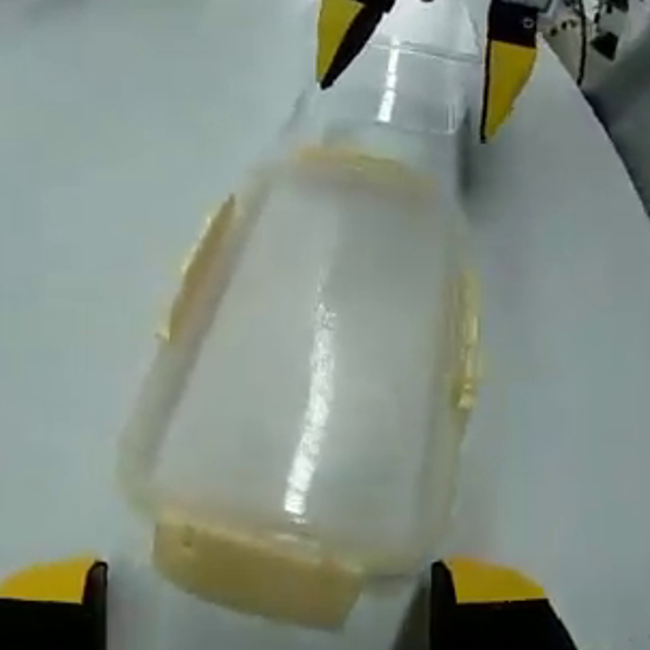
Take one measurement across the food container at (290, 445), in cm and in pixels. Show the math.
True size ≈ 12.3 cm
Edges: (180, 291), (477, 365)
Size in pixels = √((477 - 180)² + (365 - 291)²) = 306 px
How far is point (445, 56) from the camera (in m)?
0.323
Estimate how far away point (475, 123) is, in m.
0.260
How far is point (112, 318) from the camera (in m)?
0.179
